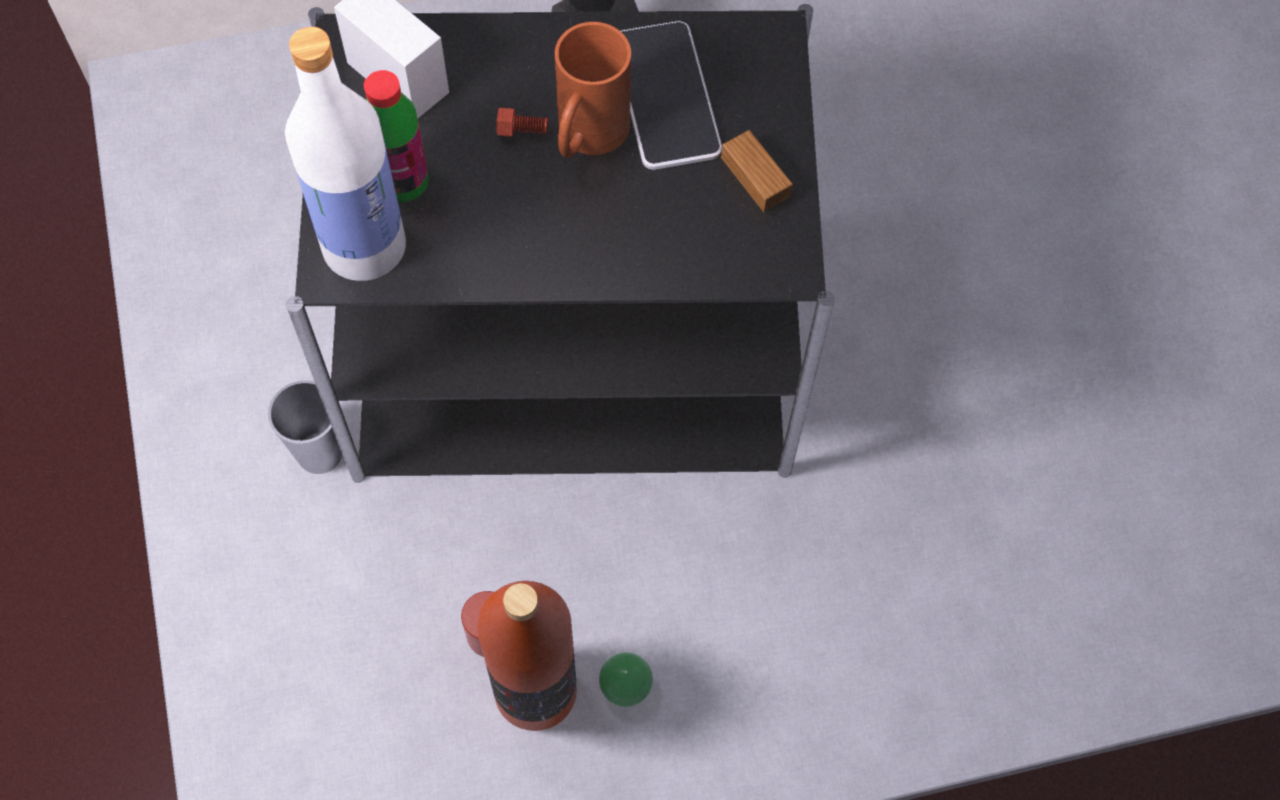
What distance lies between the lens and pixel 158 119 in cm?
208.1

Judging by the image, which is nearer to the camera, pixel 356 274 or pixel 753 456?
pixel 356 274

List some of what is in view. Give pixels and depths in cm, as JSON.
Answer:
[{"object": "mug", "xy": [592, 103], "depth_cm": 150.5}, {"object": "block", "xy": [756, 170], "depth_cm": 154.9}]

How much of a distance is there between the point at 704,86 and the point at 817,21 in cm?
60.3

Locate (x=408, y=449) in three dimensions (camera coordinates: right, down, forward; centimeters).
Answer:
(-26.0, 5.6, 189.8)

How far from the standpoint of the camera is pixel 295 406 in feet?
6.050

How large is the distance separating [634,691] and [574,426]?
32.6 centimetres

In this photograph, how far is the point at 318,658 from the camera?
70.95 inches

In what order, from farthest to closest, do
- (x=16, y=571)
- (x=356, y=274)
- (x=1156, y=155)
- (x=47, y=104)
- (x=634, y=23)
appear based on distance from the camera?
(x=47, y=104) > (x=16, y=571) > (x=1156, y=155) > (x=634, y=23) > (x=356, y=274)

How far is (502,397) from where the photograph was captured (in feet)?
5.588

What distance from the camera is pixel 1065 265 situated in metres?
2.012

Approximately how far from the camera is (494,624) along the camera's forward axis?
5.075ft

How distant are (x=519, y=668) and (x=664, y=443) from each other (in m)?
0.422

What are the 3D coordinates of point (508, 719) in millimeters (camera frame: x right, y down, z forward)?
(-137, 333, 1765)

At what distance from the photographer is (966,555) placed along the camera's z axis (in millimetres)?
1860

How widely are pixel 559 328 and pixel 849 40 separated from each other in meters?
0.659

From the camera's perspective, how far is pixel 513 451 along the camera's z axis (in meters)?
1.898

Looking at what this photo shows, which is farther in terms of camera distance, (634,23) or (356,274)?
(634,23)
